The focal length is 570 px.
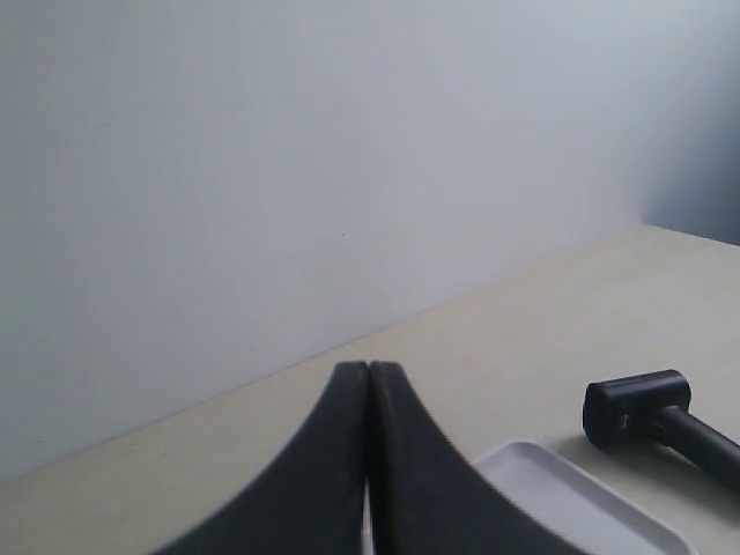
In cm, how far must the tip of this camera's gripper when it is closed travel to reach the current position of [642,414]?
52.4

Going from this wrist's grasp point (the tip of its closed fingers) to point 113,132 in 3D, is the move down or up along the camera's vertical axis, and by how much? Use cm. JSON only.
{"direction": "up", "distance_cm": 15.5}

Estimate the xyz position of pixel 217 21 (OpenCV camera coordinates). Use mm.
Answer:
(-161, -248, 616)

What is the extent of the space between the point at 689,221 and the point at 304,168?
36.56 inches

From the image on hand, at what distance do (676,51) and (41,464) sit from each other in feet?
3.869

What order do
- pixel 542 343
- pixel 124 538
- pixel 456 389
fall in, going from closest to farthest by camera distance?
pixel 124 538
pixel 456 389
pixel 542 343

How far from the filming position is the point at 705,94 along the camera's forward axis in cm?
113.4

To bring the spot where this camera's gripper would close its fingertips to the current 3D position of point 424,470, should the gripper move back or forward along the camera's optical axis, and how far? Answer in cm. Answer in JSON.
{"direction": "back", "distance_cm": 4.2}

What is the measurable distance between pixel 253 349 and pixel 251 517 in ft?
2.321

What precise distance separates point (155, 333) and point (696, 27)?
1.067 meters

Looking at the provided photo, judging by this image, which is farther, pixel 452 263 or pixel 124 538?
pixel 452 263

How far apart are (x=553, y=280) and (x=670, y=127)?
0.428 meters

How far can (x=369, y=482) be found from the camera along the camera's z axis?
4.17 inches

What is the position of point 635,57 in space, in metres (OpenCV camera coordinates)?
(0.461, -0.336, 0.991)

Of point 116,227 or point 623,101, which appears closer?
point 116,227

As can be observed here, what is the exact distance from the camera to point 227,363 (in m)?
0.736

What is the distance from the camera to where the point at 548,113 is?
918mm

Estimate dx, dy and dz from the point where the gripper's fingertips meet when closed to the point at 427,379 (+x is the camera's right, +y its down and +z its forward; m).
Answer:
(0.073, 0.129, 0.597)

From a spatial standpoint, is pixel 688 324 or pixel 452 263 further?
pixel 452 263

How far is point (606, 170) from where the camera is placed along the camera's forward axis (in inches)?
40.83

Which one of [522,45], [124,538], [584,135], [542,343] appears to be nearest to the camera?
[124,538]

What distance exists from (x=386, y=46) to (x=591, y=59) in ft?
1.308

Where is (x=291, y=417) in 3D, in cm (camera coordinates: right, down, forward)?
(-9.1, 19.8, 68.0)

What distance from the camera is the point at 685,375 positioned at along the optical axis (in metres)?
0.663

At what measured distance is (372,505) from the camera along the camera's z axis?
10.6cm

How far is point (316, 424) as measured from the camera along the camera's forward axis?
89mm

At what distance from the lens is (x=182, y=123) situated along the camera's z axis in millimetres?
626
